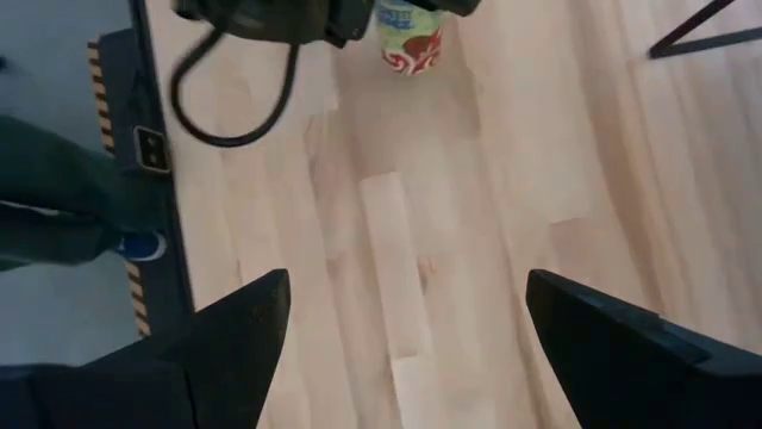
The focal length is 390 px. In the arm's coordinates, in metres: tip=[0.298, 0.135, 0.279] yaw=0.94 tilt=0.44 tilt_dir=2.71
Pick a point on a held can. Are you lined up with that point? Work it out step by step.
Held can: at (410, 43)
Going straight down, the gripper lands at: (415, 256)
Offset right in the image ≈ -0.004 m
Offset up in the image ≈ 0.187 m
Image right, in the arm's axes = (cos(yaw), sin(yaw)) = (cos(0.94), sin(0.94)) = (0.590, 0.808)
Image up, in the arm's axes = (-sin(yaw), cos(yaw)) = (-0.808, 0.590)
Move = offset right · image right + offset up · image up = -0.004 · (0.590, 0.808) + 0.187 · (-0.808, 0.590) = (-0.153, 0.107) m
Goal = tip + move = (0.298, 0.135) + (-0.153, 0.107) = (0.145, 0.242) m
Length of the move = √((-0.153)² + 0.107²) = 0.187 m
Lined up (within 0.02 m)? 0.187 ≥ 0.02, so no
